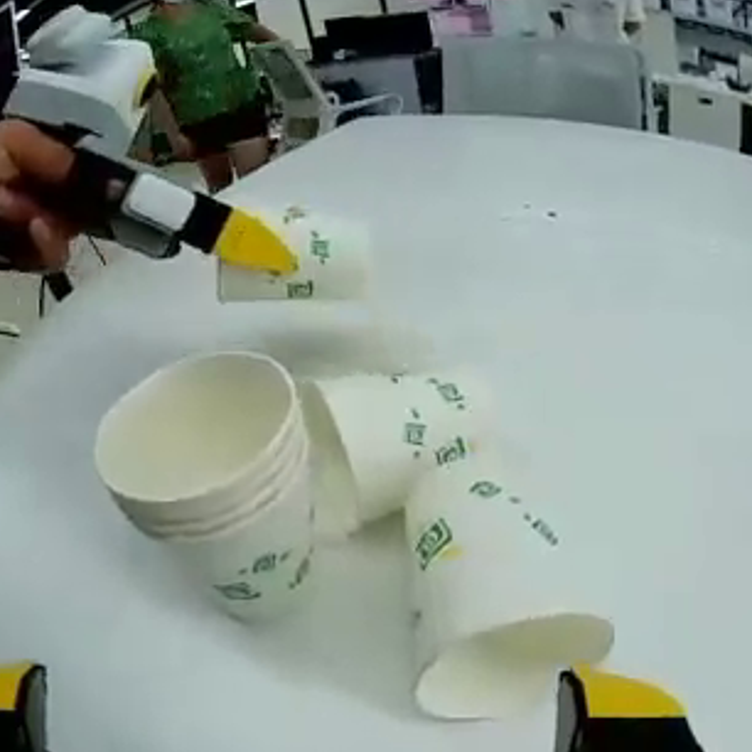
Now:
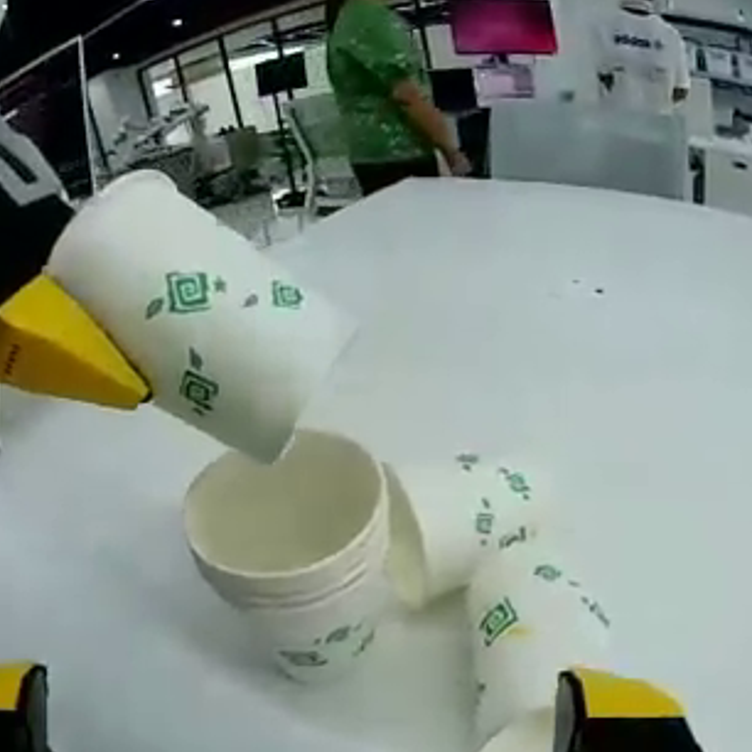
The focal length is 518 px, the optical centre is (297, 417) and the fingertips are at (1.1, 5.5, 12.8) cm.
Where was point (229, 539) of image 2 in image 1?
[139, 466]
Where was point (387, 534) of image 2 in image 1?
[305, 450]
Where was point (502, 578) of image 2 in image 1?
[438, 497]
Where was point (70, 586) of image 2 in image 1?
[19, 536]
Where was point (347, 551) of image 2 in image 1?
[253, 467]
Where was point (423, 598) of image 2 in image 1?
[358, 522]
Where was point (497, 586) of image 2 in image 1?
[432, 505]
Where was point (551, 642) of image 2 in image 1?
[490, 564]
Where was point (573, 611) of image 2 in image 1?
[514, 530]
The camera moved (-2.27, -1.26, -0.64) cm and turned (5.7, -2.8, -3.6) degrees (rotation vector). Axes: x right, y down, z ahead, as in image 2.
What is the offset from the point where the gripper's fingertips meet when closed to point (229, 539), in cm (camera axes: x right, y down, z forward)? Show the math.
In image 1: (139, 466)
Lens distortion: small
With the camera's turn undone = (139, 466) rotated by (-5.7, 2.8, 3.6) degrees = (160, 508)
Shift in x = 160 - 229 = -69 px
Pixels from centre = 160 - 297 = -137 px
Depth = (focal length * move right - pixels from centre * move ahead) / shift = (518 * (-2.27) - (-137) * (-0.64)) / (-69) = (-1175.86 - 87.68) / (-69) = -1263.54 / (-69) = 18.3 cm
Right of the camera: about -2.5 cm
Down from the camera: about 4.5 cm
Offset = (right, down, depth) - fingertips = (-2.5, 4.5, 18.3) - (1.1, 5.5, 12.8) = (-3.6, -1.0, 5.5) cm
Between the fingers? no
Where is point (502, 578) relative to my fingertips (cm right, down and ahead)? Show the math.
In image 1: (438, 497)
Lens distortion: too large to triangulate
Depth by eye: about 18.8 cm
Right of the camera: about 8.2 cm
Down from the camera: about 6.5 cm
Offset = (right, down, depth) - fingertips = (8.2, 6.5, 18.8) - (1.1, 5.5, 12.8) = (7.1, 1.0, 6.0) cm
Between the fingers? no
